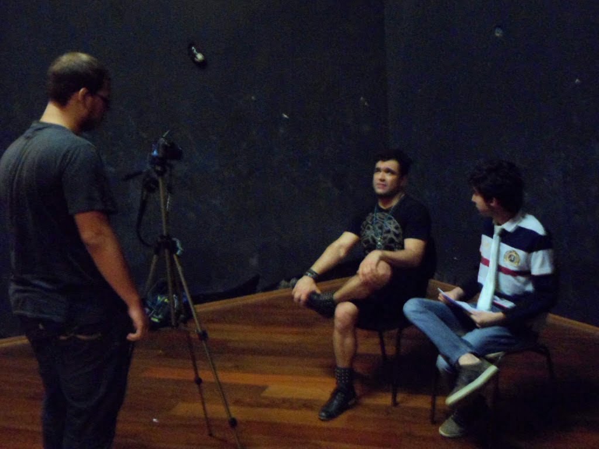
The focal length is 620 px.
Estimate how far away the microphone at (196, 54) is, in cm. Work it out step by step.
Edge pixels: (188, 46), (206, 65)
True size across the view ~ 20.4 cm
Apparent size = sqrt((206 - 188)**2 + (65 - 46)**2) = 26 px
Depth = focal length * true size / apparent size = 620 * 20.4 / 26 = 486.5 cm
